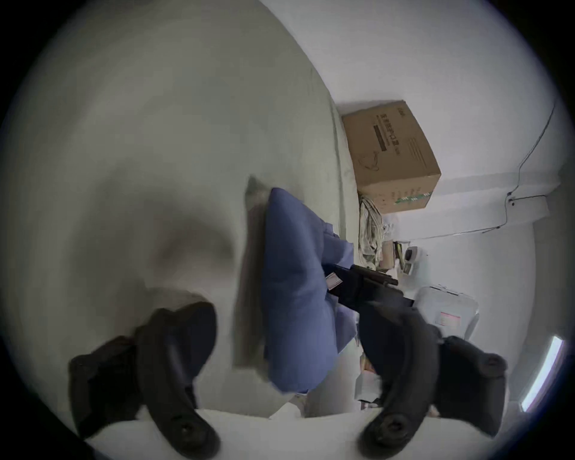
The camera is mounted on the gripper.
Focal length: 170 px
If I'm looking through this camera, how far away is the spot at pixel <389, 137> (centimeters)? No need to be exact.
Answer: I'd estimate 79 centimeters.
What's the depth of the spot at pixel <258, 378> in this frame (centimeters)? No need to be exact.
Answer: The depth is 12 centimeters.
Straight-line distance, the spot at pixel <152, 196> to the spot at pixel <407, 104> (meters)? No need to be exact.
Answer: Roughly 1.40 meters in a straight line.
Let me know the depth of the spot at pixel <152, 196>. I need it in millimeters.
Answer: 73 millimeters from the camera.
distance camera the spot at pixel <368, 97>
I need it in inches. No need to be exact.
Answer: It's roughly 31 inches from the lens.
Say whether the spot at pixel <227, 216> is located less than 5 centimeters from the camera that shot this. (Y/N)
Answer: N
